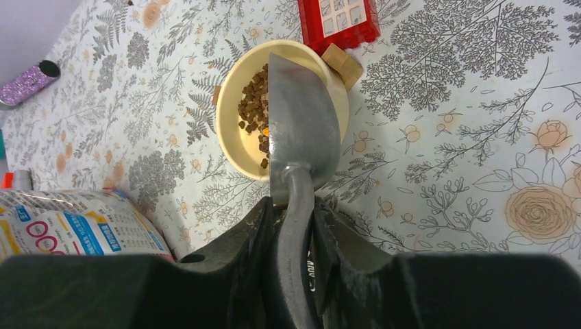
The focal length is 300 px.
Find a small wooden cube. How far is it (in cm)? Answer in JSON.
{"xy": [343, 63], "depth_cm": 24.2}
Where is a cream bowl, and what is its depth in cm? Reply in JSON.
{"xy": [233, 131], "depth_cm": 30.8}
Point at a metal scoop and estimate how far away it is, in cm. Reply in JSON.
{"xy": [302, 131], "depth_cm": 14.8}
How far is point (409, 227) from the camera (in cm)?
25.5
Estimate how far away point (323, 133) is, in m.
0.15
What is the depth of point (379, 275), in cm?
4.3
